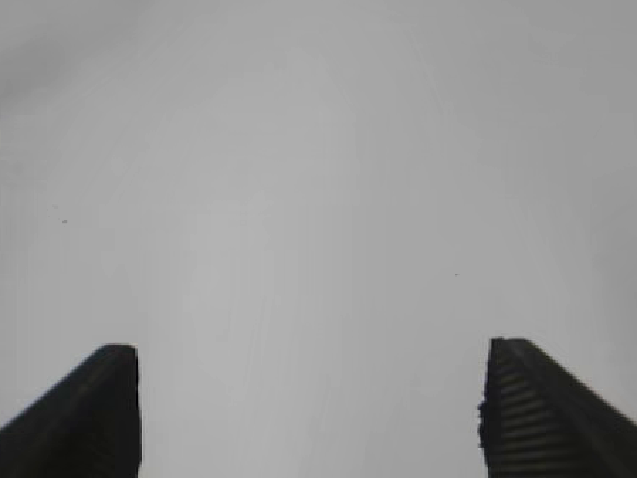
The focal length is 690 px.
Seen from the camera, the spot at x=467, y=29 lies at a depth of 56 centimetres.
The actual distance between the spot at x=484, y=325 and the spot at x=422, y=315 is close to 4 centimetres.
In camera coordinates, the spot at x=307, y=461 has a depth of 35 centimetres.
